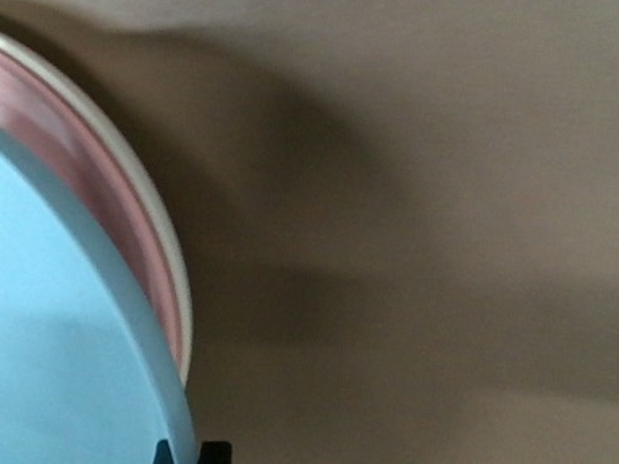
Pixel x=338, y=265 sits 8 inches from the camera.
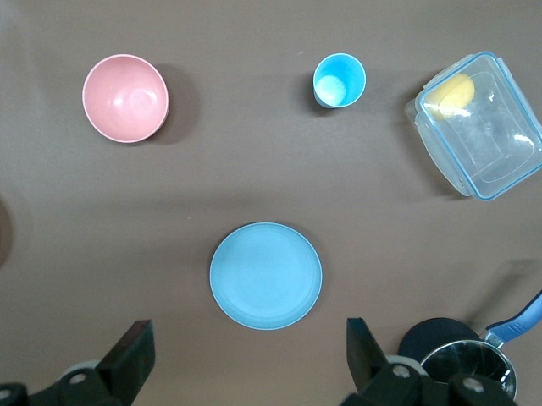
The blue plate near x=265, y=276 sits 24 inches from the camera.
